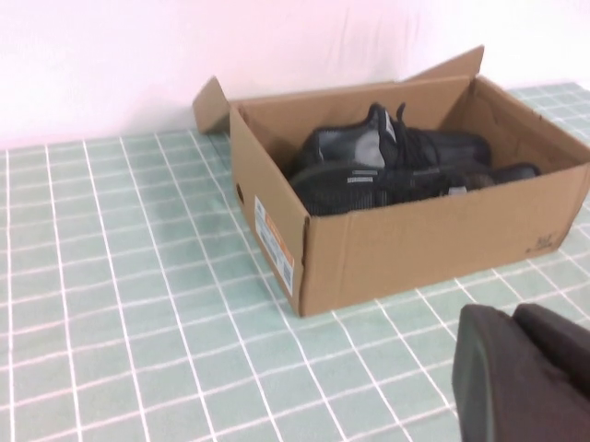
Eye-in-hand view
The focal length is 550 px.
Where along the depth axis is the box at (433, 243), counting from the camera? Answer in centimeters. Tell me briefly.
53.1 cm or so.

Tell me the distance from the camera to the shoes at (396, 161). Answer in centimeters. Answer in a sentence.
It's roughly 59.7 cm from the lens.

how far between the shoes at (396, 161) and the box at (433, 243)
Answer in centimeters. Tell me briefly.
Best guess: 11.1 cm.

